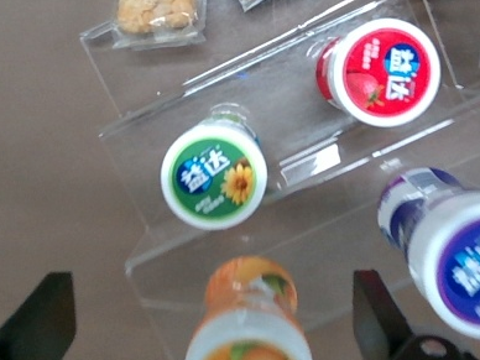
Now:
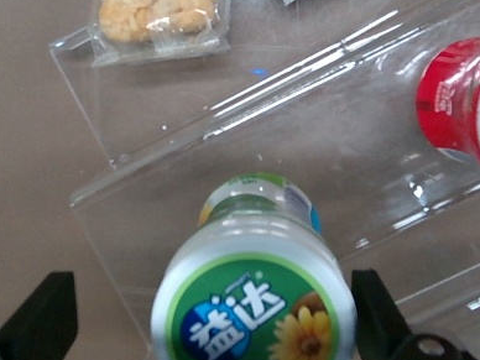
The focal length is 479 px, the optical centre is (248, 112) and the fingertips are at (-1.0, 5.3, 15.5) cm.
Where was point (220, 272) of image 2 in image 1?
[198, 145]
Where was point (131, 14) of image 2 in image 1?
[139, 14]
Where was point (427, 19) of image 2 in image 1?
[326, 21]
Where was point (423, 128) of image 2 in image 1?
[319, 88]
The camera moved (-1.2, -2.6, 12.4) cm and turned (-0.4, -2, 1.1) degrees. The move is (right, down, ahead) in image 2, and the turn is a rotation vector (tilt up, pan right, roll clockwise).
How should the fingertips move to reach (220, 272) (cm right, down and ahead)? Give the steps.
Same point in image 1: (198, 145)
Lens distortion: small
Corrected for the turn = (198, 145) rotated by (0.4, 2, -1.1) degrees = (215, 142)
Disparity in y = 142 - 272 = -130 px
Pixels from centre = 142 - 112 = 30 px
Depth = (focal length · move down - pixels from centre · move ahead) / disparity = (479 · (-2.6) - 30 · 12.4) / (-130) = (-1245.4 - 372) / (-130) = -1617.4 / (-130) = 12.4 cm
Right of the camera = (x - centre x) · depth / focal length = (220 - 248) · 12.4 / 479 = -0.7 cm
Down from the camera = (y - centre y) · depth / focal length = (272 - 112) · 12.4 / 479 = 4.1 cm
From the fingertips = (right, down, depth) - fingertips = (-0.7, 4.1, 12.4) - (-1.0, 5.3, 15.5) = (0.3, -1.2, -3.1) cm
Would the fingertips close on that exact spot? maybe
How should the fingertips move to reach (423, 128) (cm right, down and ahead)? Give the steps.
Same point in image 1: (319, 88)
Lens distortion: small
Corrected for the turn = (319, 88) rotated by (0.4, 2, -1.1) degrees = (336, 83)
Disparity in x = 336 - 423 = -87 px
Pixels from centre = 336 - 248 = 88 px
Depth = (focal length · move right - pixels from centre · move ahead) / disparity = (479 · (-1.2) - 88 · 12.4) / (-87) = (-574.8 - 1091.2) / (-87) = -1666 / (-87) = 19.1 cm
Right of the camera = (x - centre x) · depth / focal length = (423 - 248) · 19.1 / 479 = 7.0 cm
Down from the camera = (y - centre y) · depth / focal length = (128 - 112) · 19.1 / 479 = 0.6 cm
From the fingertips = (right, down, depth) - fingertips = (7.0, 0.6, 19.1) - (-1.0, 5.3, 15.5) = (8.0, -4.7, 3.6) cm
Would the fingertips close on that exact spot? no
